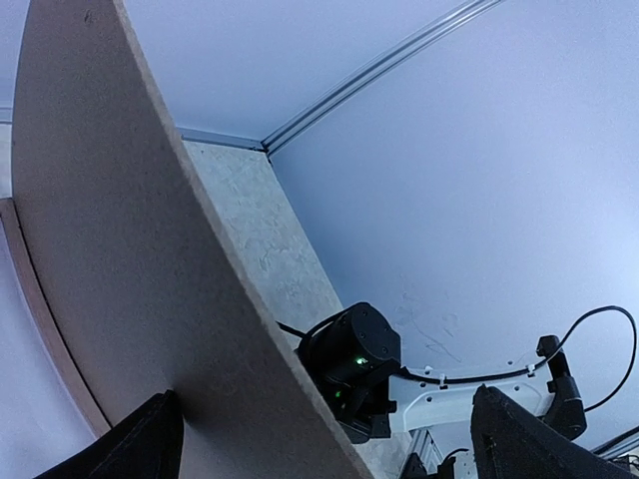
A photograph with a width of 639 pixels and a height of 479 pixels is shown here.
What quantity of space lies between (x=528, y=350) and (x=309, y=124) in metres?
0.684

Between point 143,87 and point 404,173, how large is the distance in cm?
67.9

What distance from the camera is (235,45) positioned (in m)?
0.437

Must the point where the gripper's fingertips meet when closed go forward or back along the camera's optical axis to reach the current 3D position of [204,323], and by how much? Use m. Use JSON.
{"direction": "back", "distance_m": 0.019}

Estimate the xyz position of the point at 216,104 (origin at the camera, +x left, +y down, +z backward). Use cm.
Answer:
(17.7, -23.1, -55.3)

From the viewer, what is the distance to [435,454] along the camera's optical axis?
27.63 inches

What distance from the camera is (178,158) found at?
68 millimetres

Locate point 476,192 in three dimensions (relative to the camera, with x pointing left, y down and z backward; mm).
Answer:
(-306, -94, -643)

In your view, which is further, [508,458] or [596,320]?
[596,320]

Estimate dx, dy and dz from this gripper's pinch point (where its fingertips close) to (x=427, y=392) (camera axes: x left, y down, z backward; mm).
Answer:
(-99, 92, -205)

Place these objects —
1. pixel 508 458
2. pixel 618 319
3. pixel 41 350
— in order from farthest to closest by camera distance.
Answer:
pixel 618 319 → pixel 41 350 → pixel 508 458

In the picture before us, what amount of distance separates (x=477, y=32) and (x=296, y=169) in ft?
1.690

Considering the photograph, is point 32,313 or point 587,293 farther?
point 587,293

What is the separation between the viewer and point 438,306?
0.699 m

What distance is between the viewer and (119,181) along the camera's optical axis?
0.080 m

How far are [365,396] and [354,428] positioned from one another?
3.2cm

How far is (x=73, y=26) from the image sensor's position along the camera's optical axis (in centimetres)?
7.7

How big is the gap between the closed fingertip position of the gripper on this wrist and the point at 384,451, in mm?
589

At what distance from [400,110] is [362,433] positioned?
616 mm

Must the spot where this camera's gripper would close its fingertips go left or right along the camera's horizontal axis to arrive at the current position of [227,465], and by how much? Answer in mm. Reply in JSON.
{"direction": "left", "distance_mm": 30}

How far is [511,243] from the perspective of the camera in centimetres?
62.1

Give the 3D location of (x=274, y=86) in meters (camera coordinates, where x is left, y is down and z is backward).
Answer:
(0.083, -0.276, -0.590)

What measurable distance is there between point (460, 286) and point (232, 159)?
51.2 centimetres

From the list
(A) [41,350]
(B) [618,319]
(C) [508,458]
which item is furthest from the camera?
(B) [618,319]

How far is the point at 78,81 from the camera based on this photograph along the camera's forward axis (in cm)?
8.1

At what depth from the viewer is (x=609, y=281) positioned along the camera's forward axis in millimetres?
531

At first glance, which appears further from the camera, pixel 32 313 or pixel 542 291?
pixel 542 291
